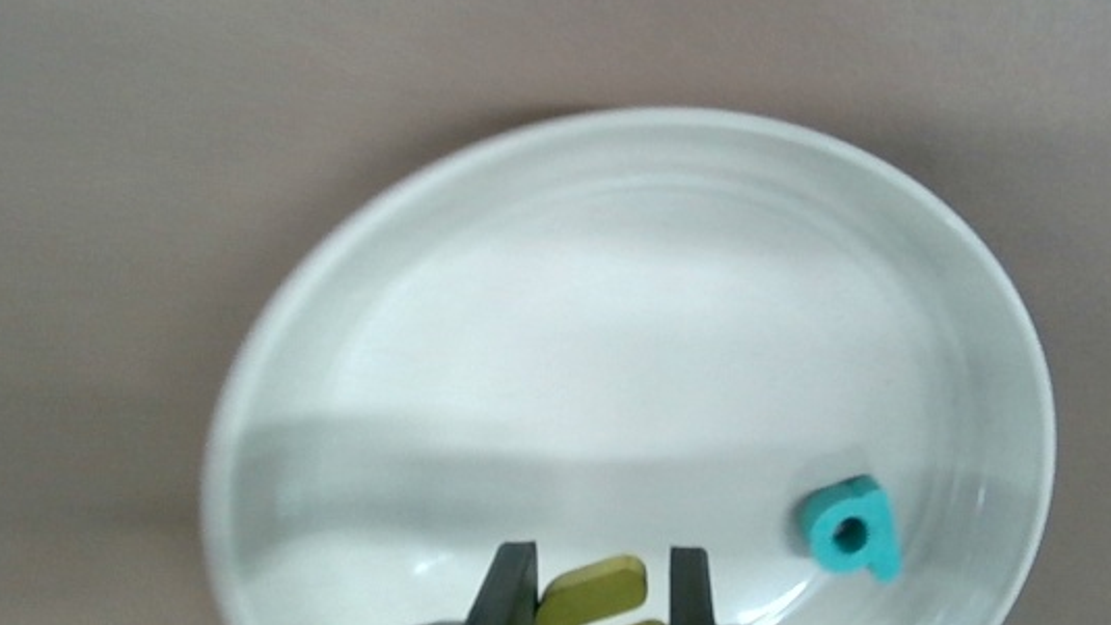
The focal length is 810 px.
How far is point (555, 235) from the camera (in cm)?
18.3
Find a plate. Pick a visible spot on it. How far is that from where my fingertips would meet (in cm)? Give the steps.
Where the fingertips would meet: pixel (606, 594), depth ≈ 16.4 cm
Plate: pixel (619, 331), depth ≈ 19.5 cm
Ahead = object depth - fingertip depth = 19.5 - 16.4 = 3.1 cm
Right of the fingertips ≈ 0.1 cm
Down from the fingertips ≈ -5.3 cm
Total distance = sqrt(ahead^2 + right^2 + down^2) = sqrt(3.1^2 + 0.1^2 + (-5.3)^2) = 6.1 cm
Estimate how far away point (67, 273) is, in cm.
17.7
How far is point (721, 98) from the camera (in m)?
0.183
